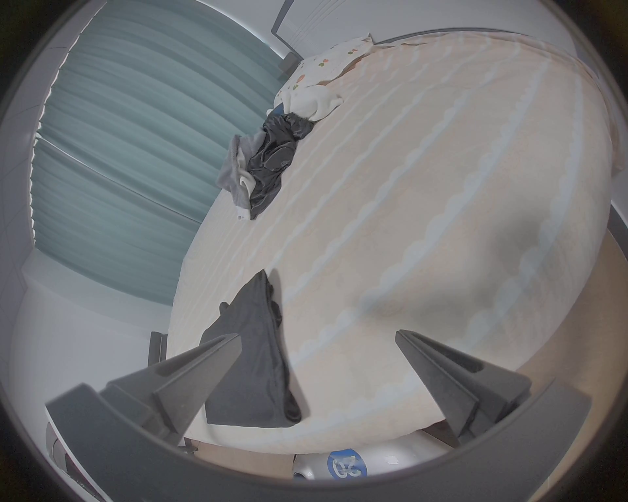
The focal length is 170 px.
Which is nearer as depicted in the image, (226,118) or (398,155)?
(398,155)

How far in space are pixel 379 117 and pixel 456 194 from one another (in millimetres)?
209

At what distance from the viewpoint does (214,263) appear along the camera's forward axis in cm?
54.2

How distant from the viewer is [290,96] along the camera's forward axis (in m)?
0.345

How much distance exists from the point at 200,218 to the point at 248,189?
1600 millimetres

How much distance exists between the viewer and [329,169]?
268 mm

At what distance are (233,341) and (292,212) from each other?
242 millimetres

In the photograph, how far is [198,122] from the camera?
1016 millimetres

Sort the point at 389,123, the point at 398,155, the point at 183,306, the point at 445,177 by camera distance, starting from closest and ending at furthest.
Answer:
the point at 445,177 < the point at 398,155 < the point at 389,123 < the point at 183,306

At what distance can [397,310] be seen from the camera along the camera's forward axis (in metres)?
0.126

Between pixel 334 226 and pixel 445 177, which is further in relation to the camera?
pixel 334 226

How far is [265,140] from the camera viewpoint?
0.395 m

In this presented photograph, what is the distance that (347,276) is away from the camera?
0.172m

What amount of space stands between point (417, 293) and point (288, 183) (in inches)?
12.84

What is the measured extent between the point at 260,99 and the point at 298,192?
4.840ft

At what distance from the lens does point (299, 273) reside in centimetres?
22.5

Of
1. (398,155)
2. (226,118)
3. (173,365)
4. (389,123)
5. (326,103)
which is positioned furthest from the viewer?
(226,118)

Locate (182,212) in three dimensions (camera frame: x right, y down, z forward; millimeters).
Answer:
(-1340, -398, 1434)

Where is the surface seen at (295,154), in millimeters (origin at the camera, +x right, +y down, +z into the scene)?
(-47, -249, 399)

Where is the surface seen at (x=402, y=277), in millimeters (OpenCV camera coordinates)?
(75, 22, 133)

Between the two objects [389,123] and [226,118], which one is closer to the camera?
[389,123]

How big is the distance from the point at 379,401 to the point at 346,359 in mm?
48

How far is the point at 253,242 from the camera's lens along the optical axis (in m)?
0.361
